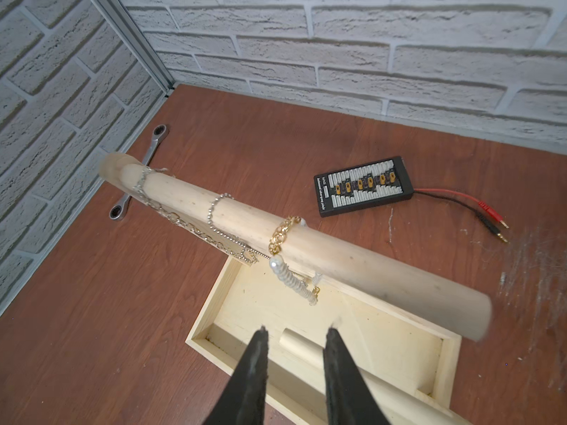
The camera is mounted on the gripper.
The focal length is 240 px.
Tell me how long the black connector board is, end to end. Looks like 5.6 inches.
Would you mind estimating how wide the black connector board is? Roughly 2.7 inches.
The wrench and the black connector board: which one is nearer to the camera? It looks like the black connector board is nearer.
